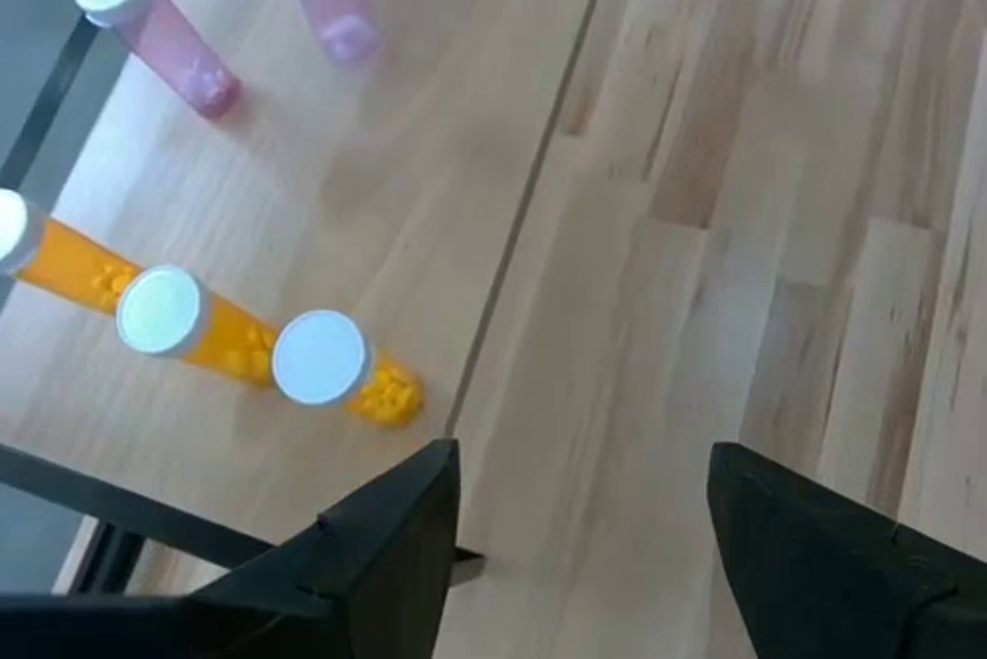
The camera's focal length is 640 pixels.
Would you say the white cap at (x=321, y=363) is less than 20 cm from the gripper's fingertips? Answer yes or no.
yes
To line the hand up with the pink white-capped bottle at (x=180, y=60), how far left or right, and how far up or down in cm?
15.0 cm to the left / 8.2 cm up
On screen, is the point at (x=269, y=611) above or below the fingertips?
below
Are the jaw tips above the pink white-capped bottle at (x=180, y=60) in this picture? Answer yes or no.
no
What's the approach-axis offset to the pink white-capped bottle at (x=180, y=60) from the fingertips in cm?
about 17.6 cm
